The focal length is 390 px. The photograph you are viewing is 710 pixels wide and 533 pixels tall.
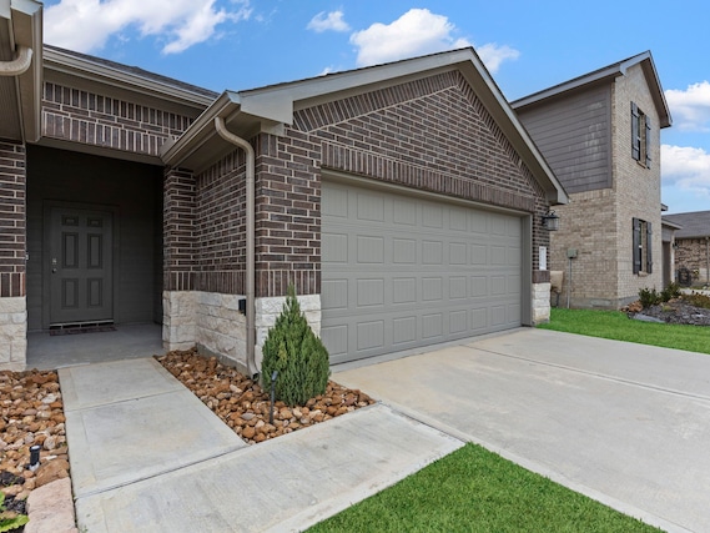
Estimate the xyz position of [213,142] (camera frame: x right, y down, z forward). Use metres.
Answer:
(-1.58, -1.39, 4.49)

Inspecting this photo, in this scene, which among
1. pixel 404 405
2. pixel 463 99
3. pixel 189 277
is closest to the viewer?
pixel 404 405

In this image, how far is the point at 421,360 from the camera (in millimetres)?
5182

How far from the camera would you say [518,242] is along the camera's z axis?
7.76 meters

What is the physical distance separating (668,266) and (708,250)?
6.97m

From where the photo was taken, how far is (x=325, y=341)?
4.78 metres

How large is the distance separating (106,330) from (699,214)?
31.4 meters

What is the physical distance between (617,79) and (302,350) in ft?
39.9

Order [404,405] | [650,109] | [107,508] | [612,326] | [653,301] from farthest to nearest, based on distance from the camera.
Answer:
[650,109], [653,301], [612,326], [404,405], [107,508]

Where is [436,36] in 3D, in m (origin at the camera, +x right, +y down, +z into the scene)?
(3.08, -8.69, 14.76)

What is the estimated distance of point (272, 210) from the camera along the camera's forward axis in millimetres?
4129

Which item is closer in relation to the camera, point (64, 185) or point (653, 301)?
point (64, 185)

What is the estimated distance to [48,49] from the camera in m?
4.14

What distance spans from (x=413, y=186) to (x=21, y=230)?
15.2 ft

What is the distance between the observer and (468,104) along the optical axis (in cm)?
662

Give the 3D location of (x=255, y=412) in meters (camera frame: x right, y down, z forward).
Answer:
(-0.84, 1.24, 3.37)

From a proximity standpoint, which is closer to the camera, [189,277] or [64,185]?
[189,277]

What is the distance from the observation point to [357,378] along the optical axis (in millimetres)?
4361

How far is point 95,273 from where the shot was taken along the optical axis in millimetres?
7310

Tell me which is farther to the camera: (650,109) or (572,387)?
(650,109)

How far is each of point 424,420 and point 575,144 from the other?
11505 mm

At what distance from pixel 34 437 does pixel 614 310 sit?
12.2 metres

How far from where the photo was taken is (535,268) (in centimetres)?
774
